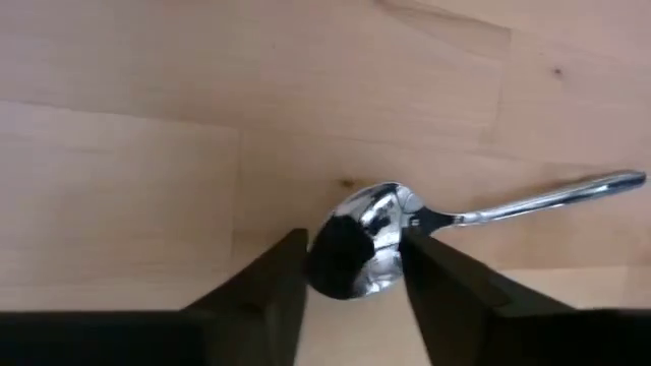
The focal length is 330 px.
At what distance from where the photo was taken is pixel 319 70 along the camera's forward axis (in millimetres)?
96

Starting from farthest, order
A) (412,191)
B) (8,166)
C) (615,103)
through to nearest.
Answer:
(615,103), (412,191), (8,166)

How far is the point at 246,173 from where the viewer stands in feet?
0.312

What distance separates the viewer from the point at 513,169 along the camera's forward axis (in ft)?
0.411

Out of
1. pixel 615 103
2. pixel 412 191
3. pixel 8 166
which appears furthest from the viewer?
pixel 615 103

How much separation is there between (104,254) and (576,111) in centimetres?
17.1

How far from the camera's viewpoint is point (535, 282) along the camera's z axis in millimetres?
141

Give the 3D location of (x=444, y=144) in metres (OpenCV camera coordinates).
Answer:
(0.040, -0.014, 0.114)

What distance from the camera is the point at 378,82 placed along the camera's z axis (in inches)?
4.03

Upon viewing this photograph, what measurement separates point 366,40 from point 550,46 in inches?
2.92

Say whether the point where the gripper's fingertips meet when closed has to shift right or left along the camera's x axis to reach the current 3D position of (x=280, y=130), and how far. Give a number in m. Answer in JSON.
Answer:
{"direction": "left", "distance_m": 0.024}

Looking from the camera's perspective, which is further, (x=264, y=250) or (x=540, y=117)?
(x=540, y=117)

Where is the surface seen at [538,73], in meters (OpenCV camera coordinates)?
(0.078, -0.042, 0.121)

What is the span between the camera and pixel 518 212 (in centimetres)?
12.8

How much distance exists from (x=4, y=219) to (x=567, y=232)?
192 millimetres

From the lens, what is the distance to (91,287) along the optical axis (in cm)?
8.7

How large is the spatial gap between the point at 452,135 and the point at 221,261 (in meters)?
0.086

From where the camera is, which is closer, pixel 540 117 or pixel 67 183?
pixel 67 183

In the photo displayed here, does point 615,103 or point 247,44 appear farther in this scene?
point 615,103

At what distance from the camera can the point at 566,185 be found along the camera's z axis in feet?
0.444

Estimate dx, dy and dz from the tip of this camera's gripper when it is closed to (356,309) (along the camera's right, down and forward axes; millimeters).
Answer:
(0, 24, 6)

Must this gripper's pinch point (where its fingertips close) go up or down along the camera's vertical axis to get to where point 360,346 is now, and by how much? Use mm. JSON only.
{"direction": "down", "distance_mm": 39}

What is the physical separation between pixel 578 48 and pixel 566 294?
106 millimetres

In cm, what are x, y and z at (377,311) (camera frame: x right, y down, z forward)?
(1.8, 4.5, 11.8)

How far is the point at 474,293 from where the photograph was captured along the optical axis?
63 millimetres

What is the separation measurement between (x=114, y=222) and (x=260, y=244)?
40 millimetres

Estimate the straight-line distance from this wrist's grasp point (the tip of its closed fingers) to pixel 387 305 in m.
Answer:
0.028
